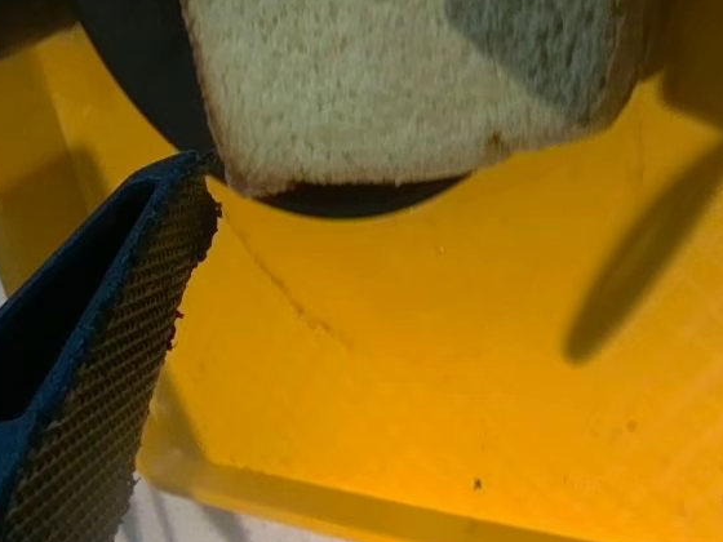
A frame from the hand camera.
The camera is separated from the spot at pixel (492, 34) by 0.16 m.
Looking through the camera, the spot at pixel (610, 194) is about 0.19 m away.
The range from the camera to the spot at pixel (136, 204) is 0.11 m.
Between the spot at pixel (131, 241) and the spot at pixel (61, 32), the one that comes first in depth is the spot at pixel (131, 241).
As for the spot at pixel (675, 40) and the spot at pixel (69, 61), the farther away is the spot at pixel (69, 61).
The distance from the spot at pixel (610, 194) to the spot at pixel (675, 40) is 0.04 m.
